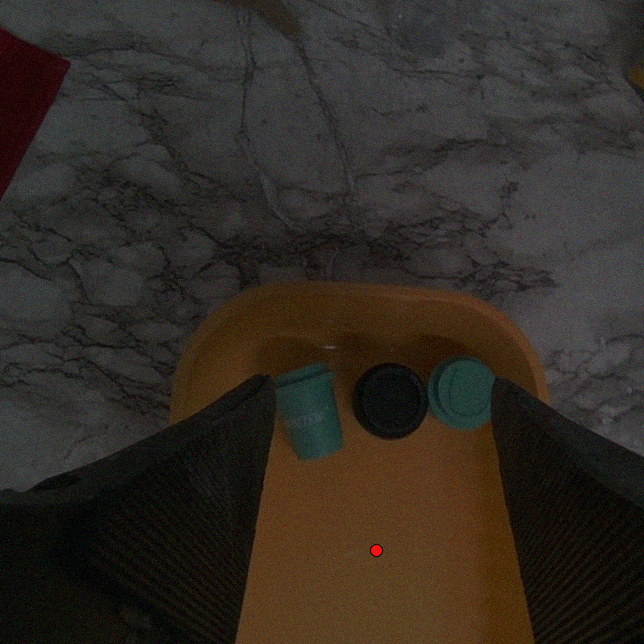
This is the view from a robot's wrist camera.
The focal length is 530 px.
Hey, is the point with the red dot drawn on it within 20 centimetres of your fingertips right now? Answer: Yep.
